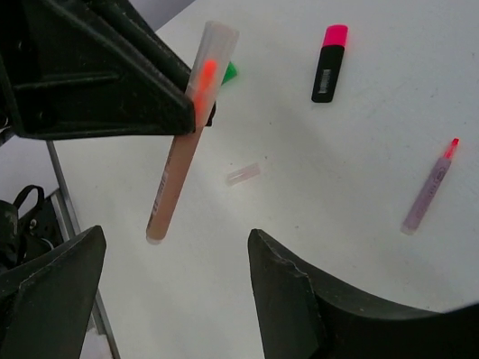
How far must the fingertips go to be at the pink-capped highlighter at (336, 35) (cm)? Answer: 39.6
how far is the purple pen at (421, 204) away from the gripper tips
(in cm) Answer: 27.9
